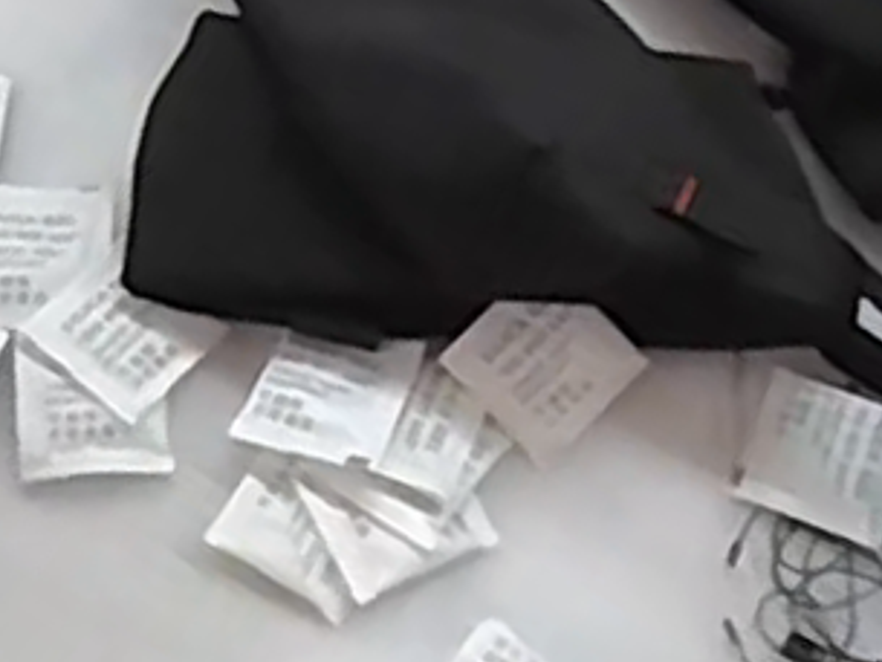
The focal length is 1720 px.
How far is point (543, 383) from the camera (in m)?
0.45
